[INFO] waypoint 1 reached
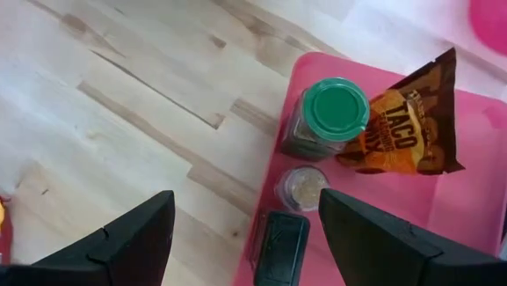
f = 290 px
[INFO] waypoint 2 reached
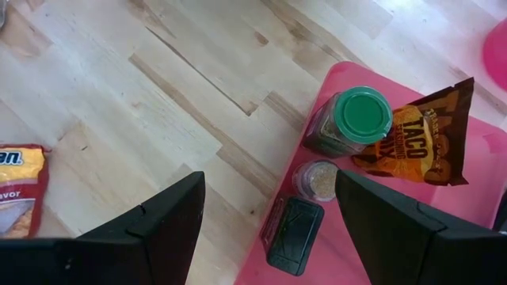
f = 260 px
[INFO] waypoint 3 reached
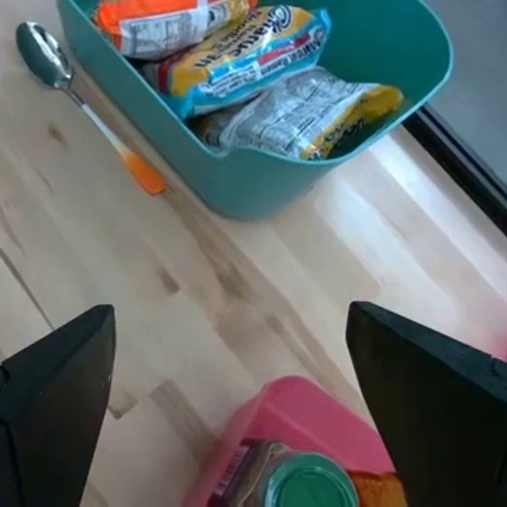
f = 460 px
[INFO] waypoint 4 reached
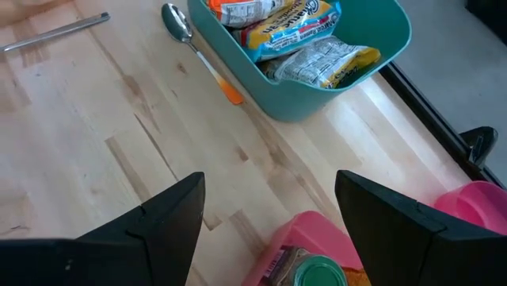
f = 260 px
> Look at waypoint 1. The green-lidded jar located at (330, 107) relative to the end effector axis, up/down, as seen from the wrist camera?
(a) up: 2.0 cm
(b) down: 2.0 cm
a
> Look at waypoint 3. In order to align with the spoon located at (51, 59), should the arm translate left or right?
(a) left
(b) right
a
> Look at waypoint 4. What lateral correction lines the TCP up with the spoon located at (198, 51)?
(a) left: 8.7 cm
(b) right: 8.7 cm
a
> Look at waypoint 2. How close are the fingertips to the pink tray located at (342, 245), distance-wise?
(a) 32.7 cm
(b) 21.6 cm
b
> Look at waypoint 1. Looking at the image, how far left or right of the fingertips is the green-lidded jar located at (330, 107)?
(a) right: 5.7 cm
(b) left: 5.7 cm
a
